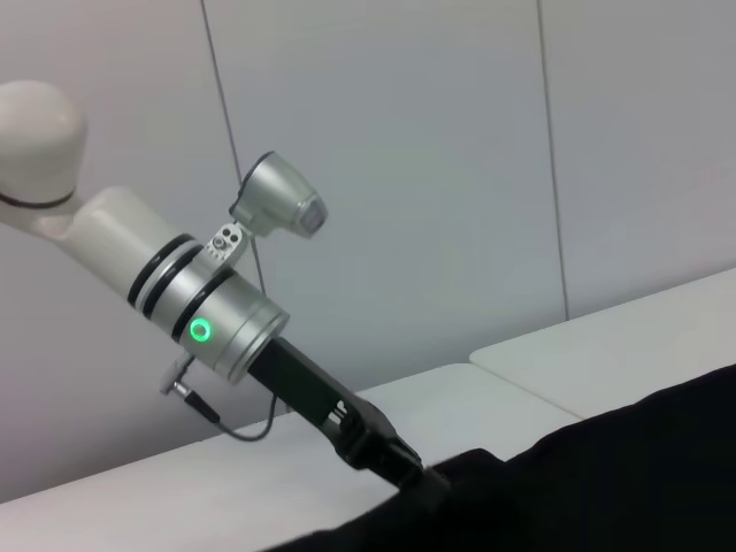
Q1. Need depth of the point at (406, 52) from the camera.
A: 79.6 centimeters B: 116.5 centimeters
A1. A

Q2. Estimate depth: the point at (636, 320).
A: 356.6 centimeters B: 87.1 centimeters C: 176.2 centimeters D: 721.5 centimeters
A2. B

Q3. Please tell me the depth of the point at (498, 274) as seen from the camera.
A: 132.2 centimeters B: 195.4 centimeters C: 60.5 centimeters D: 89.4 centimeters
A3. D

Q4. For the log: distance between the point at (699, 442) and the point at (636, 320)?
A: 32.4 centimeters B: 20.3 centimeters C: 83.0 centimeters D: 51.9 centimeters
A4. A

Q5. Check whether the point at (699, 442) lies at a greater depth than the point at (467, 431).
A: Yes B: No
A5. B

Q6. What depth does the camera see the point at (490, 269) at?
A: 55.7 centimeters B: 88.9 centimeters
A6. B

